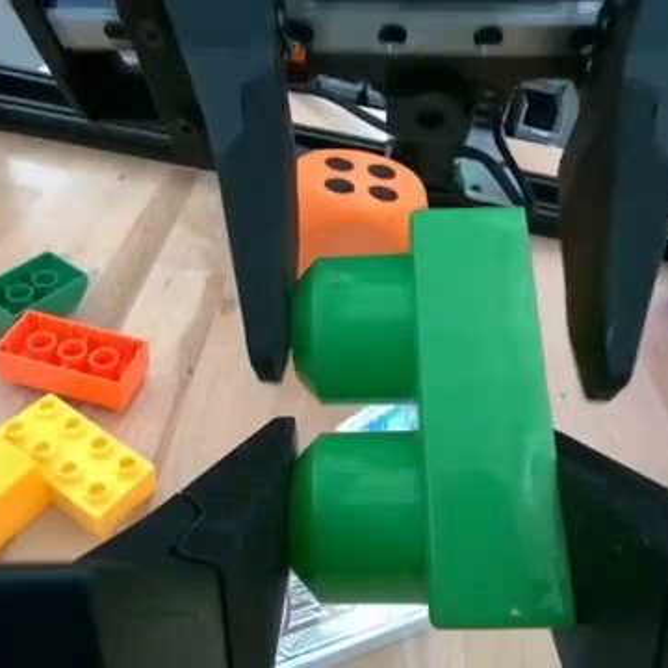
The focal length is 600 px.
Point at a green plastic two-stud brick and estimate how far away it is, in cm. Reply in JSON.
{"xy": [423, 509], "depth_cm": 8.4}
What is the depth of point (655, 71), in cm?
9.9
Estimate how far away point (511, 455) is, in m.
0.084
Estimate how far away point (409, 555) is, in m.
0.085
